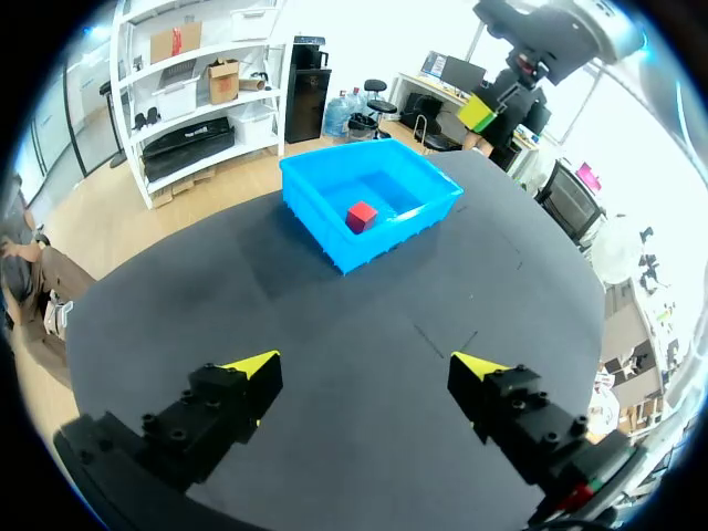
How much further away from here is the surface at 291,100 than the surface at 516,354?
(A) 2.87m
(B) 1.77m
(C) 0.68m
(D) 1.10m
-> (D) 1.10m
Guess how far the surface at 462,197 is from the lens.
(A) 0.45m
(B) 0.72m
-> (A) 0.45m
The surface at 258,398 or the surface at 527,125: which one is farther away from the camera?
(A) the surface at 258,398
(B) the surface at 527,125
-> (B) the surface at 527,125
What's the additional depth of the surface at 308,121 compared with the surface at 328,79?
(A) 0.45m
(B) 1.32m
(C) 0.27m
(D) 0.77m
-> (C) 0.27m
